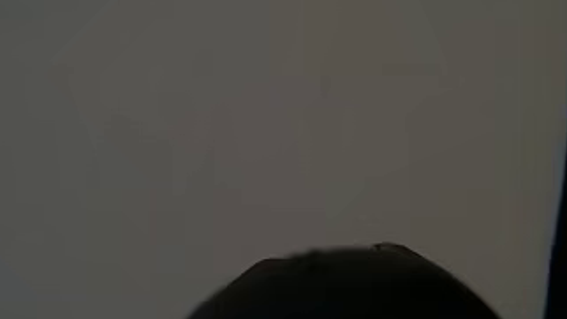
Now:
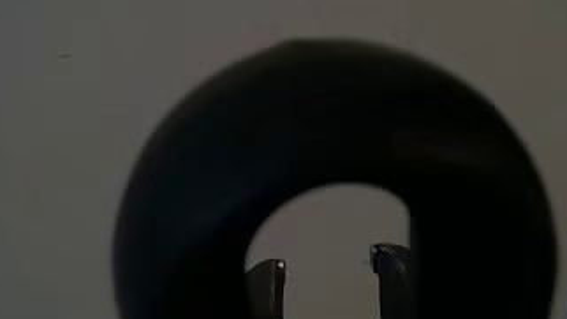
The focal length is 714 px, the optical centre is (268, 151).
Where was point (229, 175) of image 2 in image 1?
on the gripper
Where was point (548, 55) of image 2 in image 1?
[509, 28]
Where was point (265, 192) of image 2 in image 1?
on the gripper
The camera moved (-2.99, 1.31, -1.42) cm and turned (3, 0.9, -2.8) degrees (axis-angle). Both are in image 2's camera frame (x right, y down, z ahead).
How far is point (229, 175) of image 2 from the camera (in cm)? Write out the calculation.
In image 1: it moves with the camera, so can't triangulate
Depth ~ 5.2 cm
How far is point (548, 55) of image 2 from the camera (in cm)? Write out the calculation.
In image 1: (509, 28)
Lens distortion: small
Corrected for the turn = (509, 28) rotated by (-3, -0.9, 2.8) degrees = (500, 78)
Shift in x = 500 - 548 = -48 px
Pixels from centre = 500 - 268 = 232 px
Depth = (focal length * move right - pixels from centre * move ahead) / shift = (714 * (-2.99) - 232 * (-1.42)) / (-48) = (-2134.86 - (-329.44)) / (-48) = -1805.42 / (-48) = 37.6 cm
